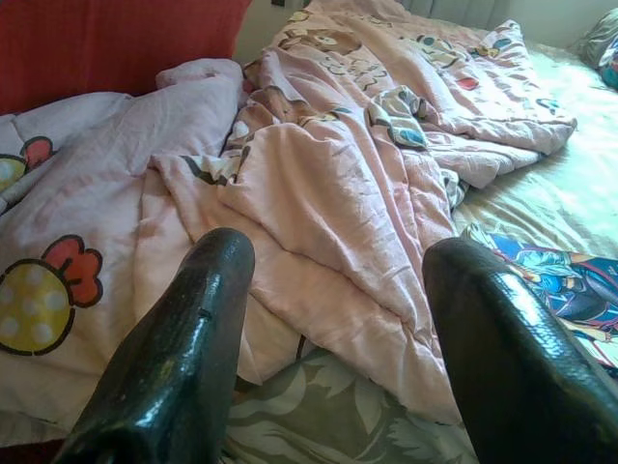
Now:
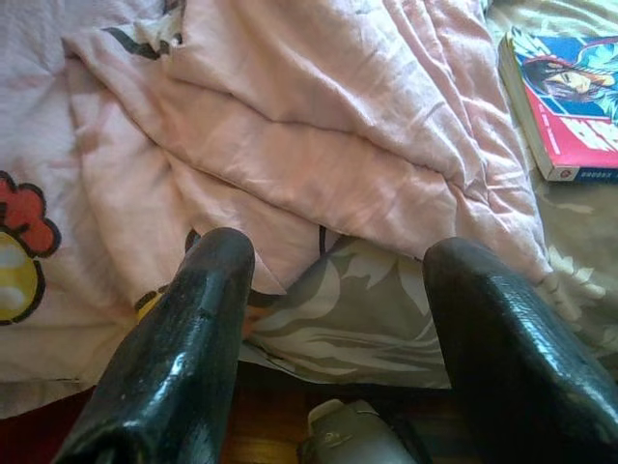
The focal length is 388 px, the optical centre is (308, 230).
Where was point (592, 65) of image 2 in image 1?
[526, 264]
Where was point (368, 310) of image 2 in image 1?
[322, 419]
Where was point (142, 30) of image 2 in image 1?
[208, 163]
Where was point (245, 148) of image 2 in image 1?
[261, 264]
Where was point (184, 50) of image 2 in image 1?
[237, 188]
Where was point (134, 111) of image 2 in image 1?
[187, 217]
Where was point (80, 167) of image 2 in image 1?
[135, 247]
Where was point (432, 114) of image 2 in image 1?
[399, 273]
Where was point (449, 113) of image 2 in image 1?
[412, 275]
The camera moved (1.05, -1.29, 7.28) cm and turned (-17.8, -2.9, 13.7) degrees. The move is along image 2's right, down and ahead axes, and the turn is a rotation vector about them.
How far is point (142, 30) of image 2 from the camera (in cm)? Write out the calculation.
Match in image 1: (208, 163)
Lens distortion: small
Corrected for the turn = (208, 163) rotated by (17.8, 2.9, -13.7) degrees = (191, 57)
Disparity in x = 191 − 142 = 49 px
Pixels from centre = 191 − 308 = -117 px
Depth = (focal length × move right − pixels from centre × move ahead) / disparity = (388 × 1.05 − (-117) × 7.28) / 49 = (407.4 − (-851.76)) / 49 = 1259.16 / 49 = 25.7 cm
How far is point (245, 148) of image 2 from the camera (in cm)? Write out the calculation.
Match in image 1: (261, 264)
Lens distortion: small
Corrected for the turn = (261, 264) rotated by (17.8, 2.9, -13.7) degrees = (275, 151)
Disparity in x = 275 − 245 = 30 px
Pixels from centre = 275 − 308 = -33 px
Depth = (focal length × move right − pixels from centre × move ahead) / disparity = (388 × 1.05 − (-33) × 7.28) / 30 = (407.4 − (-240.24)) / 30 = 647.64 / 30 = 21.6 cm
